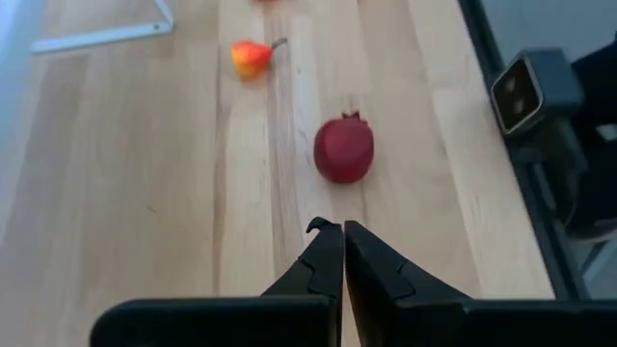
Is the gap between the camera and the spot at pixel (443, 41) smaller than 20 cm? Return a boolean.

False

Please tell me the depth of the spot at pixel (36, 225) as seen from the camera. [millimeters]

About 264 mm.

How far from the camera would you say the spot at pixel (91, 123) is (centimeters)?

About 29.4 cm.

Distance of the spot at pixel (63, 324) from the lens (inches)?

About 9.2 in.

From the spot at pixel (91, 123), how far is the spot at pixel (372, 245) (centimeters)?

About 31.6 cm.

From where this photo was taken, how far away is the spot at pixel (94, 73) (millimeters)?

About 315 mm.

